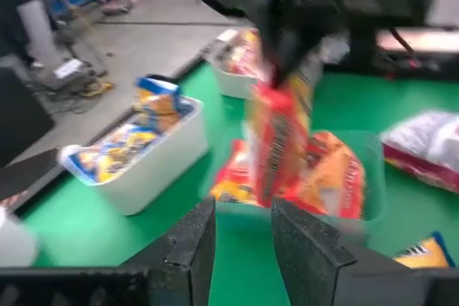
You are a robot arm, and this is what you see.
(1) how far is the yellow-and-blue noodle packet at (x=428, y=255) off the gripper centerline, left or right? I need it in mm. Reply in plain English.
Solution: Measured left/right from the fingertips, the yellow-and-blue noodle packet at (x=428, y=255) sits 170 mm to the right.
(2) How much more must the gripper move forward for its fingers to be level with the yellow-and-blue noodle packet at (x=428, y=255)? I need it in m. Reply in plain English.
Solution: Moving straight along its axis, the tool tip reaches the level of the yellow-and-blue noodle packet at (x=428, y=255) after 0.102 m.
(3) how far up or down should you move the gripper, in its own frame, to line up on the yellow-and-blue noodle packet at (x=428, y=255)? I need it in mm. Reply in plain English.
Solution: The gripper's vertical error to the yellow-and-blue noodle packet at (x=428, y=255), expressed in its own frame, is 105 mm down.
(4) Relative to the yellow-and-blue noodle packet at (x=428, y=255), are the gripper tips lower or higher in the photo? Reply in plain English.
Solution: The gripper tips are higher in the photo.
